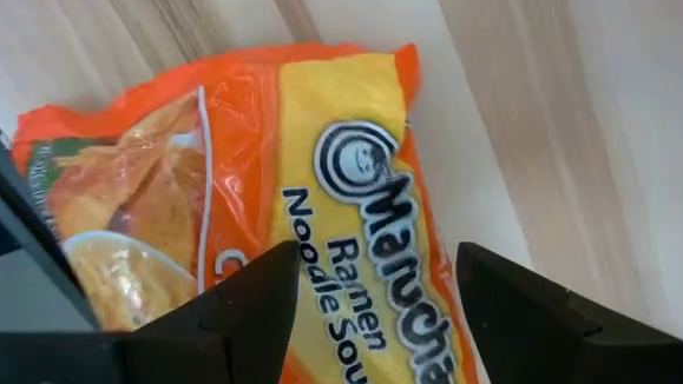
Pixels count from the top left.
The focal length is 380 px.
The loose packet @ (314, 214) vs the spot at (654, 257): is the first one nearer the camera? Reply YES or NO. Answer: YES
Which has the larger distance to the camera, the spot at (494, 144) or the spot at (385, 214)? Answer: The spot at (494, 144) is further away.
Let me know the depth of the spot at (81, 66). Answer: Looks like 4.6 in.
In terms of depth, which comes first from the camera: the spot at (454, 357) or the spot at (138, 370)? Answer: That would be the spot at (138, 370).
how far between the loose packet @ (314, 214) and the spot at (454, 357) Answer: Approximately 2.3 in.
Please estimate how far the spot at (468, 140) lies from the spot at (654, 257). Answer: It comes to 3.5 in.
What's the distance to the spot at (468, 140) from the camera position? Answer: 5.0 in.
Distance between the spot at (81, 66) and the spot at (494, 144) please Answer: Straight line: 5.2 in.
